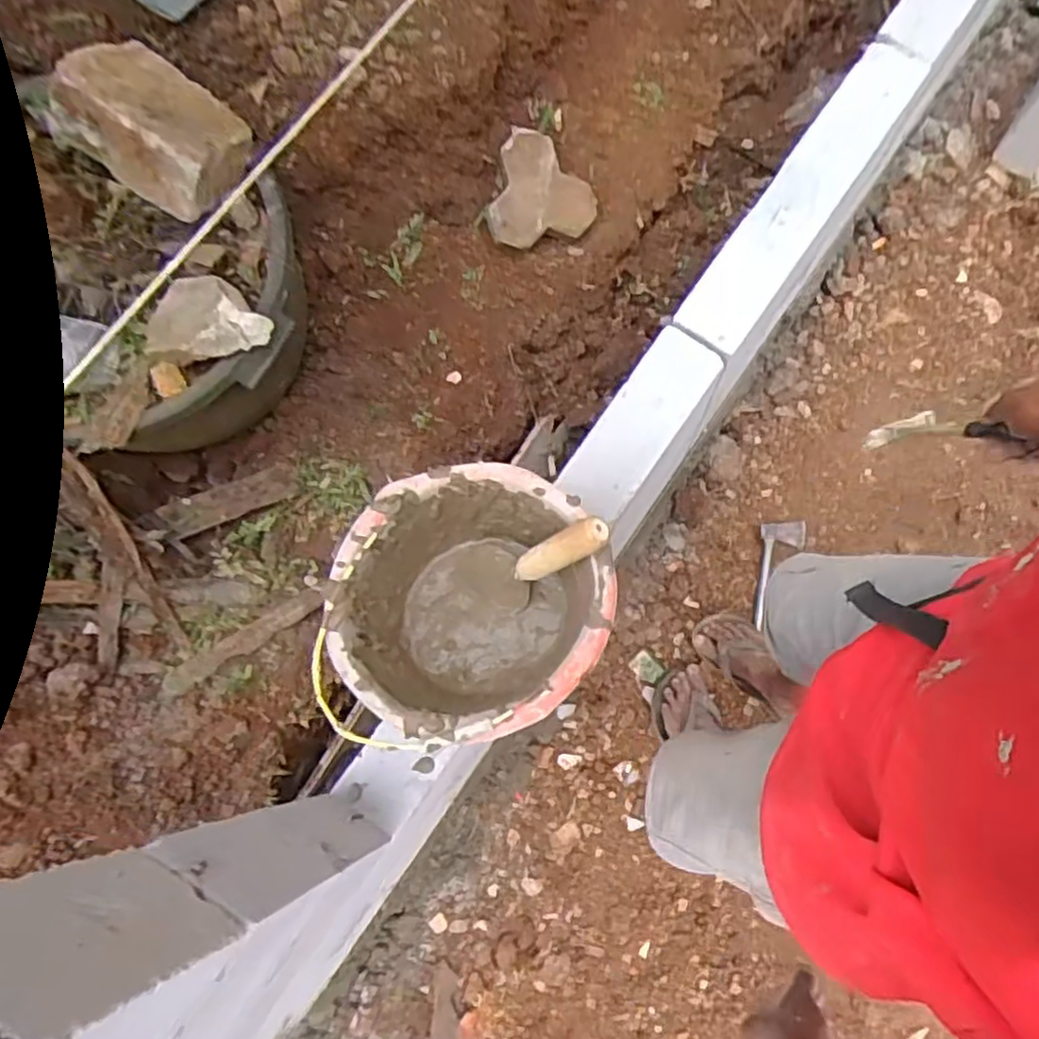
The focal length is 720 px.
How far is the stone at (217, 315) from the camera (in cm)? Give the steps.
Edges: (144, 347), (273, 324)
Physical size: about 16.8 cm
Size in pixels = sqrt((273 - 144)^2 + (347 - 324)^2) = 131 px
Depth = focal length * physical size / size in pixels = 720 * 16.8 / 131 = 92.3 cm
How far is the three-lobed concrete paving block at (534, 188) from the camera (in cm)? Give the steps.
Edges: (526, 128), (526, 250)
Physical size: about 21.6 cm
Size in pixels = 250 - 128 = 122 px
Depth = focal length * physical size / size in pixels = 720 * 21.6 / 122 = 127.5 cm
